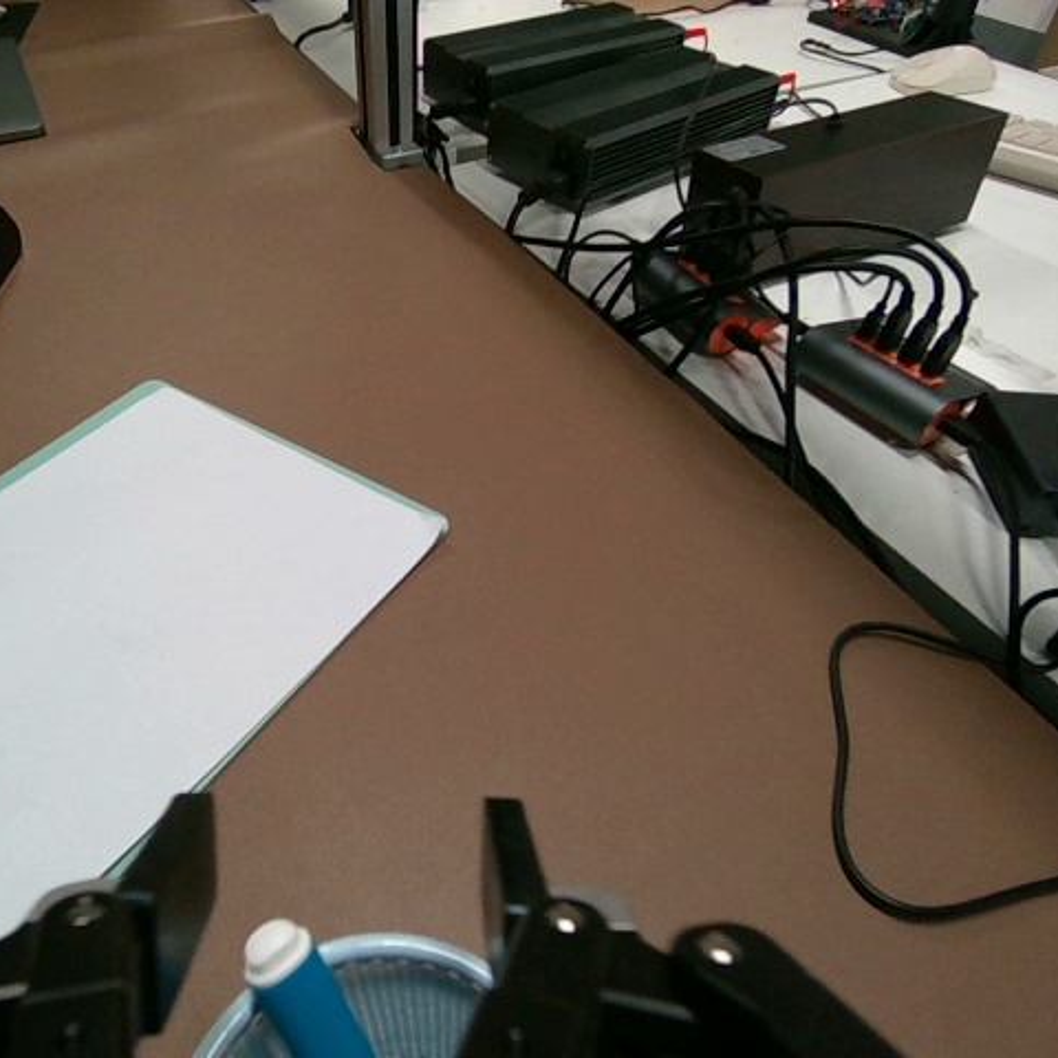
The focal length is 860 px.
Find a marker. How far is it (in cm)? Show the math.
Position in the image: (298, 995)
Edges: (267, 1020), (336, 981)
Apparent size = √((336 − 267)² + (1020 − 981)²) = 79 px
Actual size ≈ 1.5 cm
Distance = focal length × actual size ÷ apparent size = 860 × 1.5 ÷ 79 = 16.3 cm
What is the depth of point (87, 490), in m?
0.450
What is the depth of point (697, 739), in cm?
34.0
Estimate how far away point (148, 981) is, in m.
0.118
